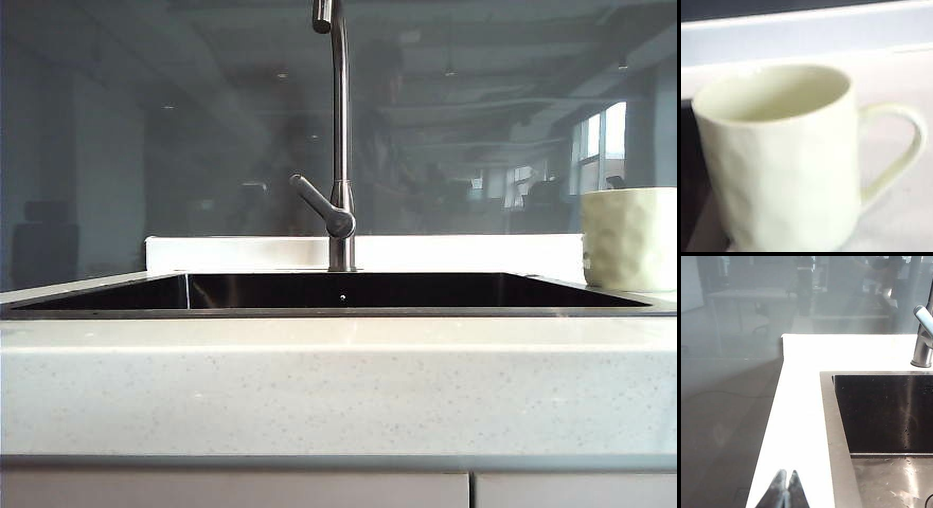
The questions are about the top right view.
the mug near <784, 166>_width (inches):
4.6
